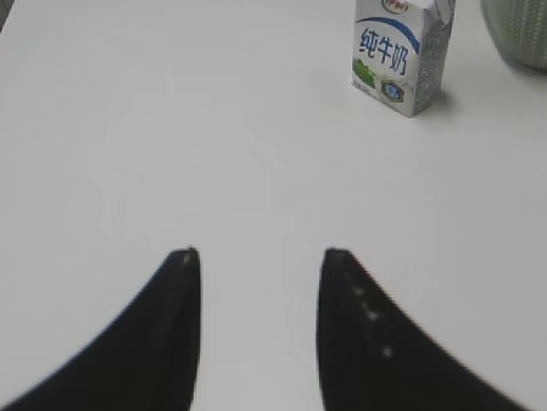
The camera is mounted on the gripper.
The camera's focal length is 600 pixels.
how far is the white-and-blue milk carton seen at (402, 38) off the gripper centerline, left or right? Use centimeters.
right by 10.6
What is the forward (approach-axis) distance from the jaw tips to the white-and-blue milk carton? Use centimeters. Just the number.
32.2
